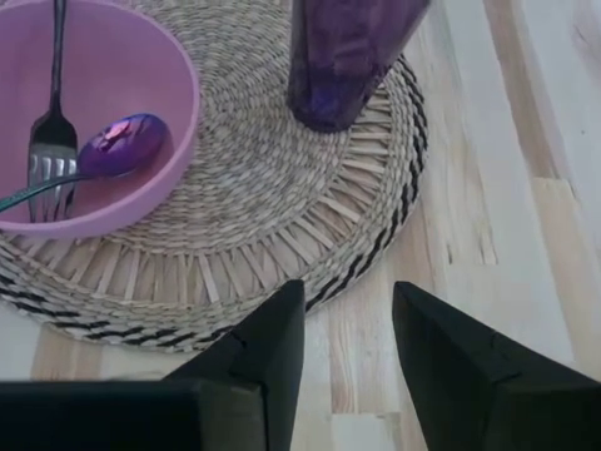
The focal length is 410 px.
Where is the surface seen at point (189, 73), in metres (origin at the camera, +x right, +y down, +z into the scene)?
(-0.064, -0.089, 0.238)

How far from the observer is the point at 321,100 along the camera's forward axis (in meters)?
0.29

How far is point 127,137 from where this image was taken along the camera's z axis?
0.831 feet

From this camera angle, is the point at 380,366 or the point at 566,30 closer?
the point at 380,366

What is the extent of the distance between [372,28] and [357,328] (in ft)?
0.61

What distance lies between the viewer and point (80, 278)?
0.26 meters

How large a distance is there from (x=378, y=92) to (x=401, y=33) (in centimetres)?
11.4

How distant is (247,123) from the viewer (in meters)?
0.32

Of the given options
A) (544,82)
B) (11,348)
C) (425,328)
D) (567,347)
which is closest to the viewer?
(425,328)

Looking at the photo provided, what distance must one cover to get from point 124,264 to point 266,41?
22.1 centimetres

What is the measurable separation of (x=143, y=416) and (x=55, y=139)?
0.869 feet

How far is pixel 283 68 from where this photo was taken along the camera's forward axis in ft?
1.13

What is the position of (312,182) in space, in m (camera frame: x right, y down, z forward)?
(0.009, -0.032, 0.306)

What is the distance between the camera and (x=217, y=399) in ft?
0.12

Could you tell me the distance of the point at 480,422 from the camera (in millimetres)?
61

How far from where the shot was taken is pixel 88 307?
25.2 cm

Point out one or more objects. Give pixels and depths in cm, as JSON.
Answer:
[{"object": "pink bowl", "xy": [36, 100], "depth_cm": 26.5}, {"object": "round woven placemat", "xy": [237, 238], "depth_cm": 28.2}, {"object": "dark fork", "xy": [54, 140], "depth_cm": 25.1}]

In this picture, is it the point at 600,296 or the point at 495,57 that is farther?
the point at 495,57
